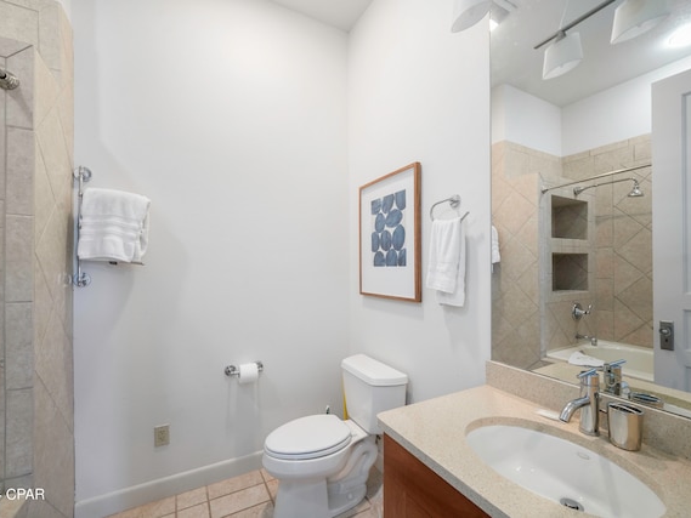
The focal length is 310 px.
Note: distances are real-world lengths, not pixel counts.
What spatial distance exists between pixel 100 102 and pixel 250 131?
724 mm

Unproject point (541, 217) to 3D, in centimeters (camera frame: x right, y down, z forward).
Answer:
(72, -15, 112)

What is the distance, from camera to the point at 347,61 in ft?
7.15

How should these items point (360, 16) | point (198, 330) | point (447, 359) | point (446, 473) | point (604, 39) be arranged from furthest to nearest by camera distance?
point (360, 16) > point (198, 330) > point (447, 359) > point (604, 39) > point (446, 473)

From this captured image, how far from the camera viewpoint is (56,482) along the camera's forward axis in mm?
1258

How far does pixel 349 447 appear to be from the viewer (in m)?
1.46

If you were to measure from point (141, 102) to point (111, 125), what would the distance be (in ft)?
0.64

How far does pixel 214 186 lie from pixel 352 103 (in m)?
1.11

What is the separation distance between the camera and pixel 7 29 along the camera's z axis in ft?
3.95

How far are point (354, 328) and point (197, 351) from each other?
0.98 m

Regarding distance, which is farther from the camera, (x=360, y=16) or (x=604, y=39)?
(x=360, y=16)

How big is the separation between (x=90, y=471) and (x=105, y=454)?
0.09 meters

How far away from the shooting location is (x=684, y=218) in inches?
31.0

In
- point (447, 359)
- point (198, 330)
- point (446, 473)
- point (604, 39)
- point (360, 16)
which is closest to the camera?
point (446, 473)

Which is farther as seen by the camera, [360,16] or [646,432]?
[360,16]

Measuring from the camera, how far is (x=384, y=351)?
179 cm

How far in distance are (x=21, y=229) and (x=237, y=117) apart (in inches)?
45.8

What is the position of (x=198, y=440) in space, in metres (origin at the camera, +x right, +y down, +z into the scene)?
(-0.82, 1.02, 1.72)

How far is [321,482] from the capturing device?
4.82 feet

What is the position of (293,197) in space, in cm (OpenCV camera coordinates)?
(-34, -40, 198)

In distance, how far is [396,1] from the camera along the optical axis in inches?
66.6

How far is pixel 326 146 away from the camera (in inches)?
82.4

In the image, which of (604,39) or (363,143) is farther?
(363,143)
